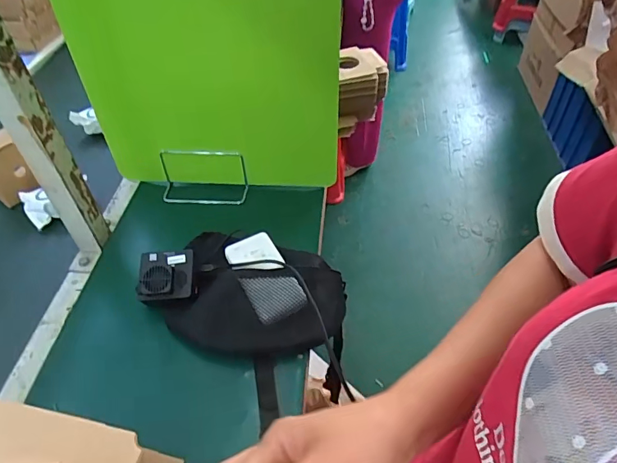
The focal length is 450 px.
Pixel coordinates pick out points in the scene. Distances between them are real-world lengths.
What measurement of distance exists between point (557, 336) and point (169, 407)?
45.0 cm

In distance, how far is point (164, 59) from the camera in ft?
1.727

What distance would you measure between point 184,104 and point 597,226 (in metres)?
0.532

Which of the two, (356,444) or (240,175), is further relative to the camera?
(240,175)

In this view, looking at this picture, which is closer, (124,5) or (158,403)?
(124,5)

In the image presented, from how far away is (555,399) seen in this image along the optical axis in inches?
8.11

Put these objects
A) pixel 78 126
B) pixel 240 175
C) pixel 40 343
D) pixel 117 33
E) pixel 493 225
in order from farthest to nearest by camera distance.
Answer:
pixel 493 225, pixel 78 126, pixel 240 175, pixel 40 343, pixel 117 33

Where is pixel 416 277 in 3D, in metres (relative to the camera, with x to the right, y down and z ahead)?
(0.373, 0.158, 1.541)

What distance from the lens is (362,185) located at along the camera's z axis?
1.932 m

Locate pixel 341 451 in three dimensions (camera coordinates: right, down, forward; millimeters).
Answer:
(20, 133, 269)

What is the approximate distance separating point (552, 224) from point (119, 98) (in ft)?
1.905

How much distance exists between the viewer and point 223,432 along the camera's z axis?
21.19 inches

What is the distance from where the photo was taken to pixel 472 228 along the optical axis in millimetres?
1738

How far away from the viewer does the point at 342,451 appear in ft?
0.883

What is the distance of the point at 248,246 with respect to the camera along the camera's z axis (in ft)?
2.184

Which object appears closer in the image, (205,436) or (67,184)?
(205,436)

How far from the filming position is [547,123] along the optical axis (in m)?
2.077

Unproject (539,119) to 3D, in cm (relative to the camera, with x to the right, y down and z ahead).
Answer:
(111.9, -53.9, 215.5)

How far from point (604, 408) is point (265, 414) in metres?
0.420

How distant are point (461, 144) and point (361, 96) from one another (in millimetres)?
1380

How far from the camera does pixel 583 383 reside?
19.8 cm

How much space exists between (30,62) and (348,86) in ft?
3.526

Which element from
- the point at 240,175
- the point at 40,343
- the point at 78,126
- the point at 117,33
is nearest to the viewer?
the point at 117,33
